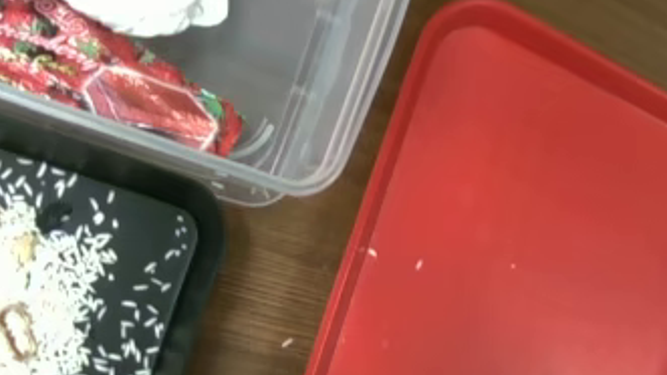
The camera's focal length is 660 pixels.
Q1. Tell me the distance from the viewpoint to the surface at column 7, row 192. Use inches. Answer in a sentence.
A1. In camera coordinates, the surface at column 7, row 192 has a depth of 12.8 inches.

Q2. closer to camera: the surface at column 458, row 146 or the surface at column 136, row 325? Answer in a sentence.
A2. Looking at the surface at column 458, row 146 and the surface at column 136, row 325, the camera sits closer to the surface at column 136, row 325.

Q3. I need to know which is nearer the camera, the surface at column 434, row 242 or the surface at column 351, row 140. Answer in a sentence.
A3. From the camera's viewpoint, the closer of the surface at column 434, row 242 and the surface at column 351, row 140 is the surface at column 351, row 140.

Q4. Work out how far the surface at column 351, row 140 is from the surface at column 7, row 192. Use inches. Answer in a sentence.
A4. From the surface at column 351, row 140 to the surface at column 7, row 192 it is 6.6 inches.

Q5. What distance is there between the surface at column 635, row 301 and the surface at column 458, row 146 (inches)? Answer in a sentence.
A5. The surface at column 635, row 301 and the surface at column 458, row 146 sit about 6.3 inches from each other.

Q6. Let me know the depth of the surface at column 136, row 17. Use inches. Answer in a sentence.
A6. The estimated depth of the surface at column 136, row 17 from the camera is 12.5 inches.

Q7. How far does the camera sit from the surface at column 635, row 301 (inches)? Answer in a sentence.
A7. The distance between the lens and the surface at column 635, row 301 is 16.0 inches.

